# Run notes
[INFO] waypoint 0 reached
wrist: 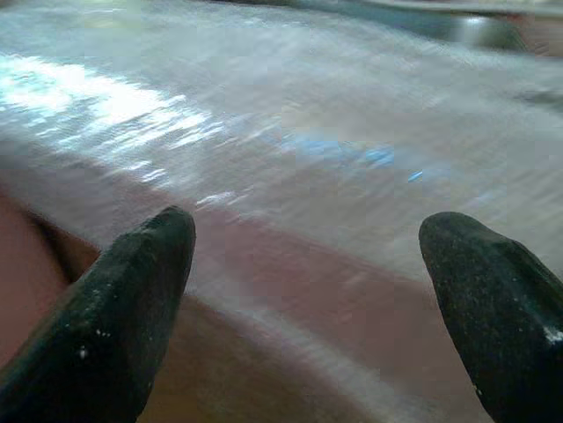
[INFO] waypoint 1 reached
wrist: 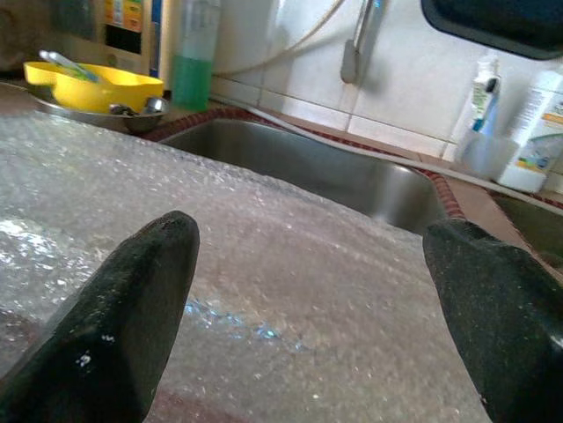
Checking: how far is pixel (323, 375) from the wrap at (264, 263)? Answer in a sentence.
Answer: The vector from pixel (323, 375) to the wrap at (264, 263) has a length of 7.8cm.
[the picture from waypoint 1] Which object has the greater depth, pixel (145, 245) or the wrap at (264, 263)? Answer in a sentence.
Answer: Ranking pixel (145, 245) and the wrap at (264, 263) by depth, the farther comes out as the wrap at (264, 263).
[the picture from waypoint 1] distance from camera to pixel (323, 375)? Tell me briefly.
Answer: The estimated depth of pixel (323, 375) from the camera is 18.8cm.
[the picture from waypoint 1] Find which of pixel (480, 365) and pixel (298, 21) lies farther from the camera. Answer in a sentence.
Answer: Between pixel (480, 365) and pixel (298, 21), the more distant from the lens is pixel (298, 21).
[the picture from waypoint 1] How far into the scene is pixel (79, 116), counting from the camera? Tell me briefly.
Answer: Measured from the camera, pixel (79, 116) is 39.2cm away.
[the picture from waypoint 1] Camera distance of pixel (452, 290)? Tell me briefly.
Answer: Looking through the camera, pixel (452, 290) is about 8.6cm away.
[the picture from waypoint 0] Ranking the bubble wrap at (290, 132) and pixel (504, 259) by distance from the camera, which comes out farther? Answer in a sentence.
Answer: Of the bubble wrap at (290, 132) and pixel (504, 259), the more distant from the viewpoint is the bubble wrap at (290, 132).
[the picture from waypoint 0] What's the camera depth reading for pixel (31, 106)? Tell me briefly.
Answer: Along the camera's viewing axis, pixel (31, 106) is 26.4cm out.
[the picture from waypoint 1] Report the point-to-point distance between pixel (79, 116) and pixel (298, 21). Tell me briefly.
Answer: The estimated distance from pixel (298, 21) to pixel (79, 116) is 45.9cm.
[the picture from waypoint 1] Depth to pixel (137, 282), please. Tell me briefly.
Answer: Looking through the camera, pixel (137, 282) is about 6.6cm away.
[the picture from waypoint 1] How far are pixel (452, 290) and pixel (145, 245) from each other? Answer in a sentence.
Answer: The direct distance between pixel (452, 290) and pixel (145, 245) works out to 7.3cm.
